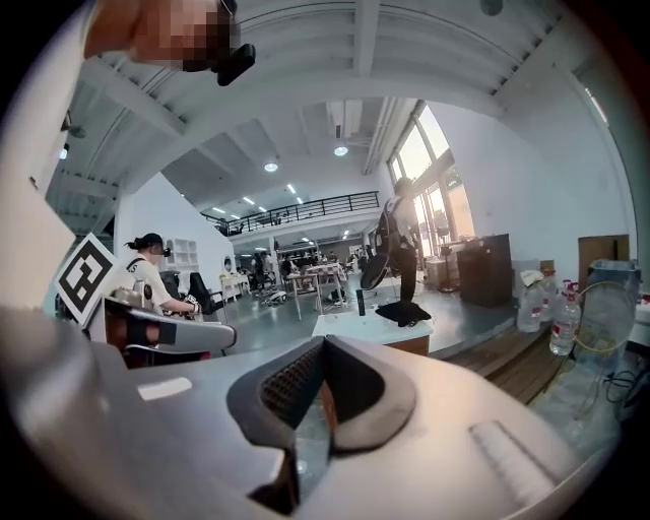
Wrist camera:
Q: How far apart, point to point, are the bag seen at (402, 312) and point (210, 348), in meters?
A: 0.855m
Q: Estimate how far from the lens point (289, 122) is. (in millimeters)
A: 4145mm
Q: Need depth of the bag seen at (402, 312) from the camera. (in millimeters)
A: 752mm
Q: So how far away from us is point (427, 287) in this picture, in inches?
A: 106.0in
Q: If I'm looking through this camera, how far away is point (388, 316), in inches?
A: 33.2in
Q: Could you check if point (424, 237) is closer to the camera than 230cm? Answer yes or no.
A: no
